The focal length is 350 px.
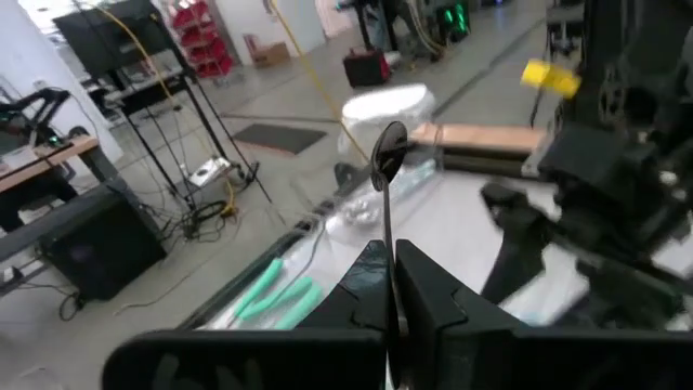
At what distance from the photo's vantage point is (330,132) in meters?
3.46

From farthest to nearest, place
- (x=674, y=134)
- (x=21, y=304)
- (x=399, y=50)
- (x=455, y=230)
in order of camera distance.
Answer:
(x=399, y=50)
(x=21, y=304)
(x=455, y=230)
(x=674, y=134)

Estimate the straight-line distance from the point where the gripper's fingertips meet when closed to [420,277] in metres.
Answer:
0.03

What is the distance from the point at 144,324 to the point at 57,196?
135.6 centimetres

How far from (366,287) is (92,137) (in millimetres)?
2766

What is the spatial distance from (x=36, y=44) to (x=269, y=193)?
2.81m

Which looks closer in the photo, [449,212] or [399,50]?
[449,212]

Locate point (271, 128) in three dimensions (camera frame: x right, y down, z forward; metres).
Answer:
(-0.918, -0.819, 4.139)

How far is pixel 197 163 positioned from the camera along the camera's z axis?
3.29m

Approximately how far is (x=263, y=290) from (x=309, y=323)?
0.49 metres

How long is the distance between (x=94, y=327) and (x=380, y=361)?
2597mm

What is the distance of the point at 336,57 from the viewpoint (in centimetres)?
518.6

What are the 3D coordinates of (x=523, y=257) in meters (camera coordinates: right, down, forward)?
(0.132, 0.045, 0.265)

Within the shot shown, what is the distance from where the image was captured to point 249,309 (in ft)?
1.62

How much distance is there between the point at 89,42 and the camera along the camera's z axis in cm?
211.1

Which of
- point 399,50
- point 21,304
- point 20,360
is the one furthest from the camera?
point 399,50

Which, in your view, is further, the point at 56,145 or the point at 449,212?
the point at 56,145

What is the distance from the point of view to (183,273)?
87.25 inches

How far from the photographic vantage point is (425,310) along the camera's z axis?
6.4 centimetres

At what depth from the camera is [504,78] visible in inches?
123.79

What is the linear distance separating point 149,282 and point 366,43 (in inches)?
135.44

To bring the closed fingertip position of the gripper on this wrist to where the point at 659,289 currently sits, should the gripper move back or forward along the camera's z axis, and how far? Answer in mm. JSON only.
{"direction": "forward", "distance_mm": 80}

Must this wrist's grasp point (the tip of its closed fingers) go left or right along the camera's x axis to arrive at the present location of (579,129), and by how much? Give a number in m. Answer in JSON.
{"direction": "right", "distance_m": 0.131}

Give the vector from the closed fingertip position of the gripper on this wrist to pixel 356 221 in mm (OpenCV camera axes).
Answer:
(3, 21, 482)

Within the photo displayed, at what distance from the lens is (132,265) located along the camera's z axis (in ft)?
7.50

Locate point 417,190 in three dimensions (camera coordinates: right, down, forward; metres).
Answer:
(0.124, -0.014, 0.638)
